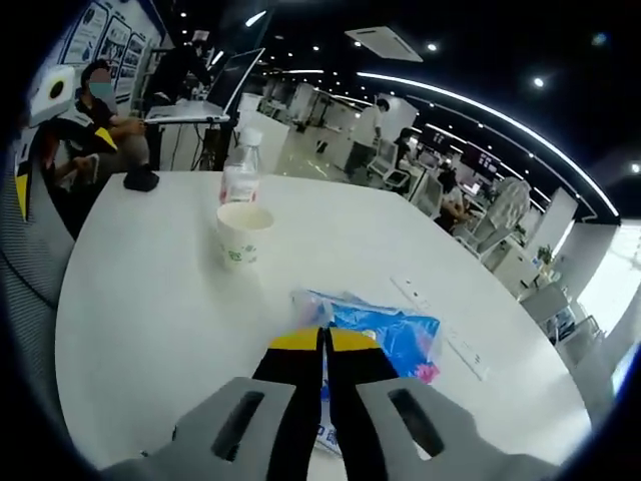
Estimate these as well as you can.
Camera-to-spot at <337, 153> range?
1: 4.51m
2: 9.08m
1

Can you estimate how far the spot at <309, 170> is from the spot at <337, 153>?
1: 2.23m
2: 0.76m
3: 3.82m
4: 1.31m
4

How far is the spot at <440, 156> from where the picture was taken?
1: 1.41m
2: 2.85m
2

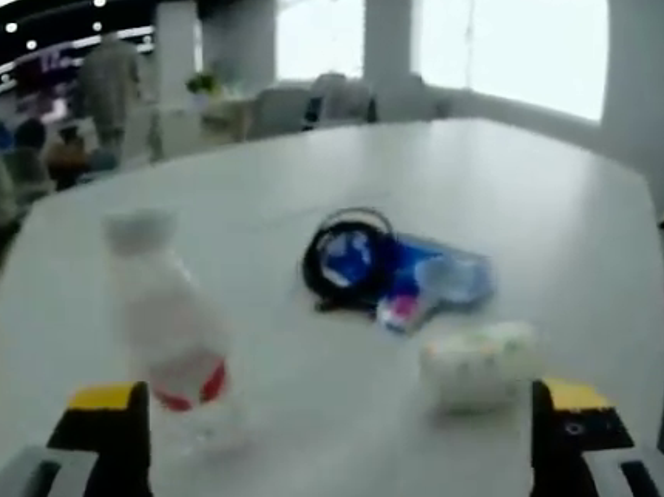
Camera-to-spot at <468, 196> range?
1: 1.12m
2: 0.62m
2

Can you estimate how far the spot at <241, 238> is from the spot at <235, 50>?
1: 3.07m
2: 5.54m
2

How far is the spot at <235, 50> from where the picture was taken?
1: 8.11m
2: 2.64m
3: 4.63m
3

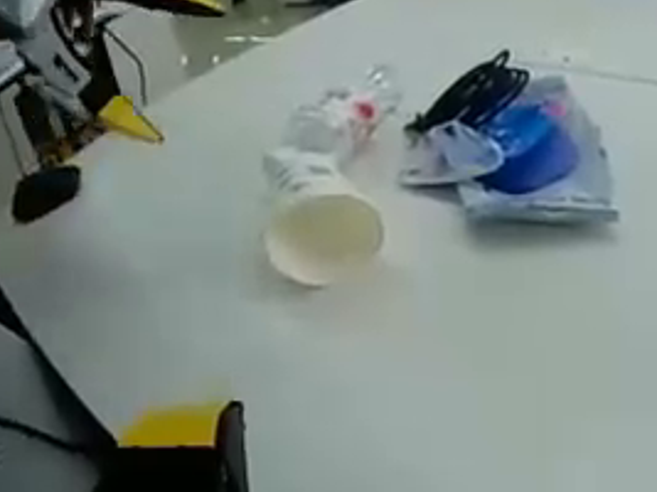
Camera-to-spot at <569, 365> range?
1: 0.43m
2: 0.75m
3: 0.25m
3

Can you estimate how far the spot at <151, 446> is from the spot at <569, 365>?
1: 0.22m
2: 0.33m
1

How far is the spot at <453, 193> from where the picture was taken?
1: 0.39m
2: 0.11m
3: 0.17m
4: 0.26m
1

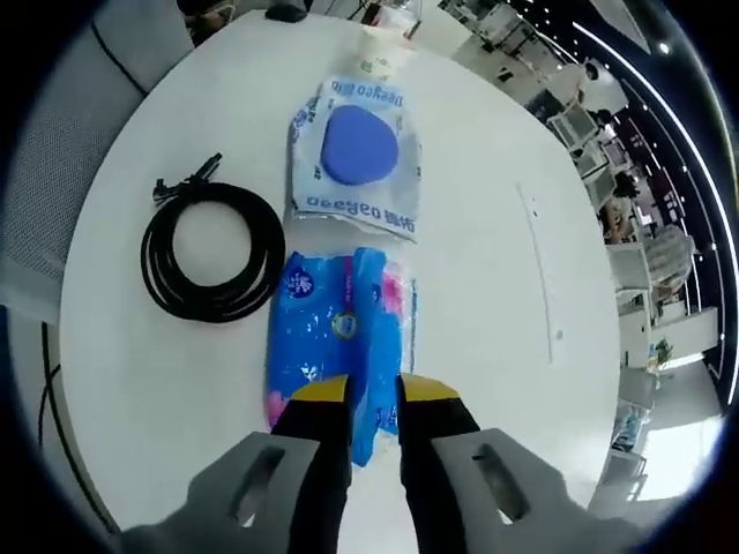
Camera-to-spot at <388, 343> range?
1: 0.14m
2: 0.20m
1

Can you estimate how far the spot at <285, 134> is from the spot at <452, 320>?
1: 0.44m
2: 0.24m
2

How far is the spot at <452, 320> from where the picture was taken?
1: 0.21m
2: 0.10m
1

